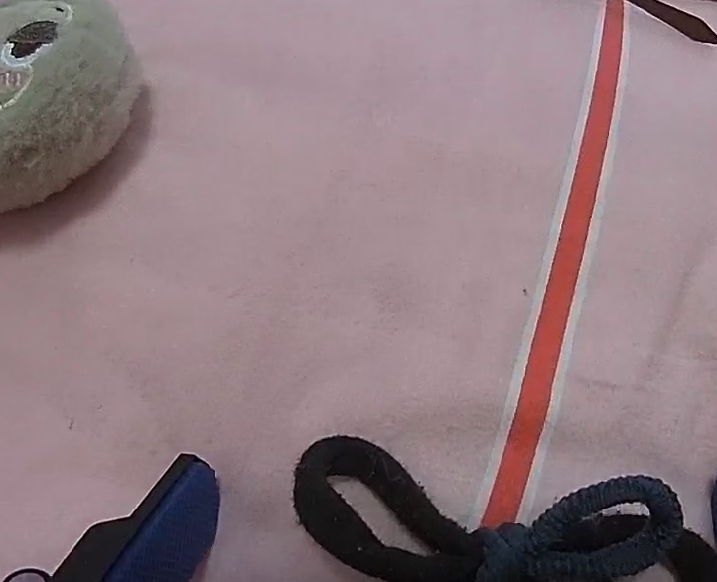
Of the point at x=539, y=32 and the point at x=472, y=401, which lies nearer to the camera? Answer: the point at x=472, y=401
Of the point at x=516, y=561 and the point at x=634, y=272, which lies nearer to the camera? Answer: the point at x=516, y=561
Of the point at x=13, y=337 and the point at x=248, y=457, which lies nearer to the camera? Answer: the point at x=248, y=457
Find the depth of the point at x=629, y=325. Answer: about 10.9 cm
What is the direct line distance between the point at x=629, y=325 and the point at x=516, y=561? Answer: about 5.2 cm
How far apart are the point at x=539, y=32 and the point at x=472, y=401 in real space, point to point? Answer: about 10.7 cm
